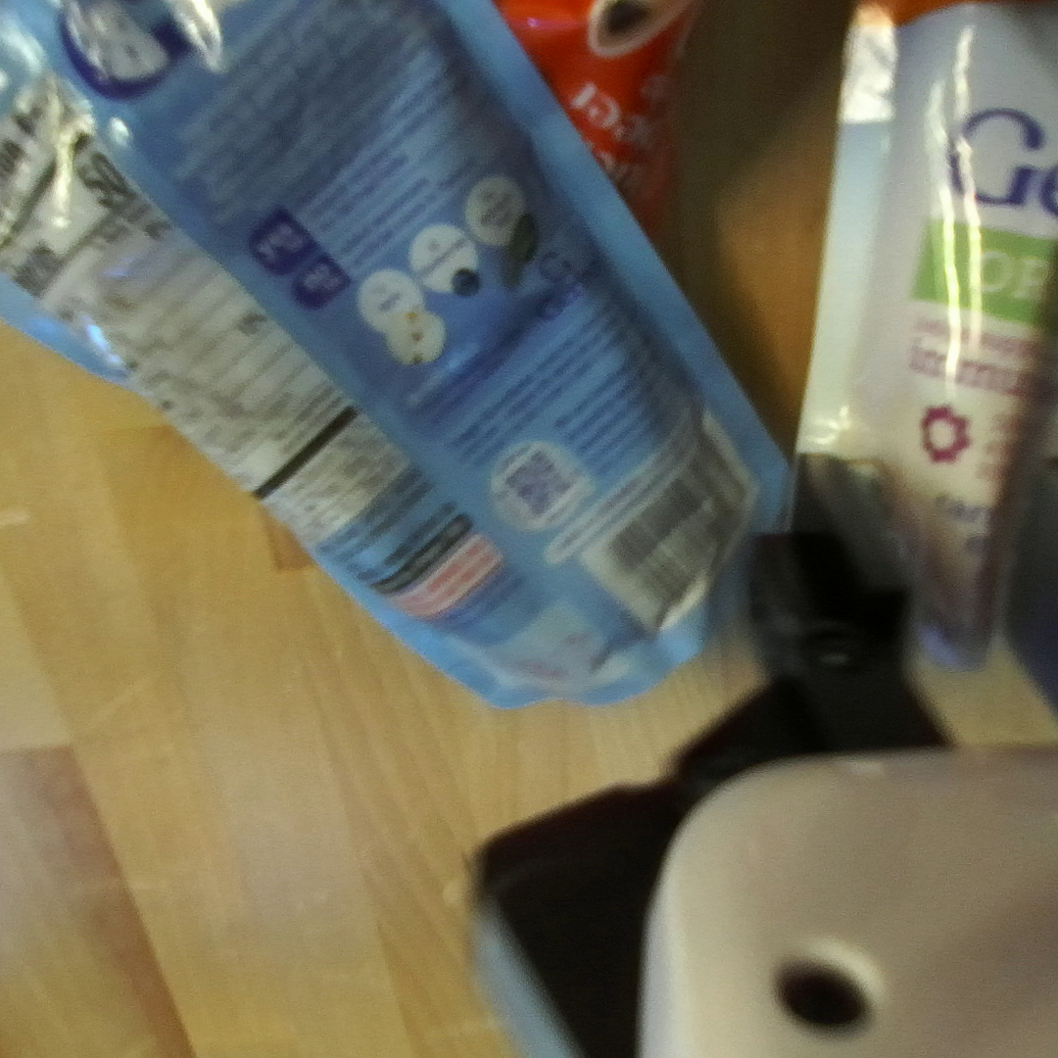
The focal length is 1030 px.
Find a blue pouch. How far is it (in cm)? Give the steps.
Pixel: (265, 196)
Opposite edges: (220, 465), (533, 71)
Apparent size = sqrt((533 - 220)**2 + (465 - 71)**2) = 503 px
Actual size ~ 6.7 cm
Depth = focal length * actual size / apparent size = 1030 * 6.7 / 503 = 13.7 cm
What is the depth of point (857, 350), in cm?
15.3
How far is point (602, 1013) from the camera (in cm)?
8.8
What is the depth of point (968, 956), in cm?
7.2
